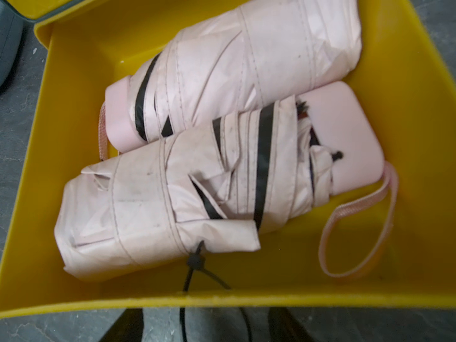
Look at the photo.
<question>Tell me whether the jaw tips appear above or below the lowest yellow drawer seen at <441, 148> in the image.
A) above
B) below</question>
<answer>B</answer>
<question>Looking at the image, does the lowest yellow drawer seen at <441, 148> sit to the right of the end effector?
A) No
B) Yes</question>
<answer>B</answer>
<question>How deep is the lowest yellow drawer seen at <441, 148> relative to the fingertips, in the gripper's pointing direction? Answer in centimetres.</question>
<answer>0.8cm</answer>
